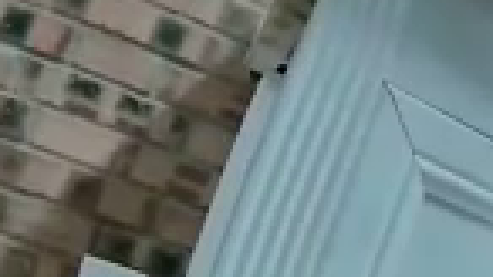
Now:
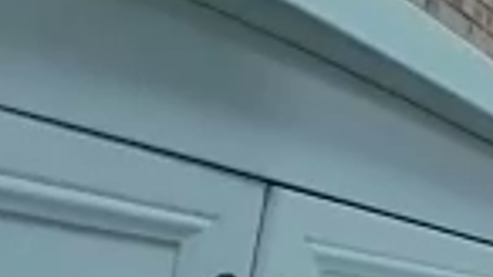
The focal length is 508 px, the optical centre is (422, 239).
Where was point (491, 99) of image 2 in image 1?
out of view
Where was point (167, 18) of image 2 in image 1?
out of view
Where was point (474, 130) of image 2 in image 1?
out of view
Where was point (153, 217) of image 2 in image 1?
out of view
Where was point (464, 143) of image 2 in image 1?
out of view
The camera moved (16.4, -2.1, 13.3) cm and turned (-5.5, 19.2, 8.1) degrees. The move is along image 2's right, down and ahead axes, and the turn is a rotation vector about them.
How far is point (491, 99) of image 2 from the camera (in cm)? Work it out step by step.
Match in image 1: out of view, so can't triangulate
Estimated depth ≈ 41.3 cm
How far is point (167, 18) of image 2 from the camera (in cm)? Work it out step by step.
Match in image 1: out of view, so can't triangulate
Estimated depth ≈ 26.4 cm
